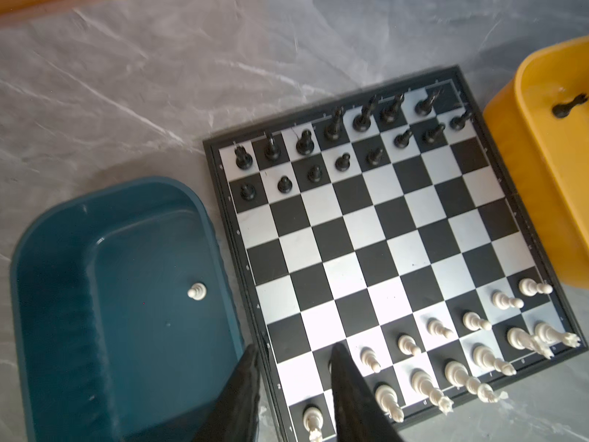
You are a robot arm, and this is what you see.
[INFO] range to the dark blue plastic tray located at x=123, y=267: 267 mm
[INFO] closest between pixel x=536, y=86 and pixel x=469, y=260: Pixel x=469, y=260
[INFO] depth at pixel x=479, y=417: 255 mm
[INFO] range to pixel x=52, y=88: 305 mm
[INFO] pixel x=33, y=91 distance from lens: 304 mm
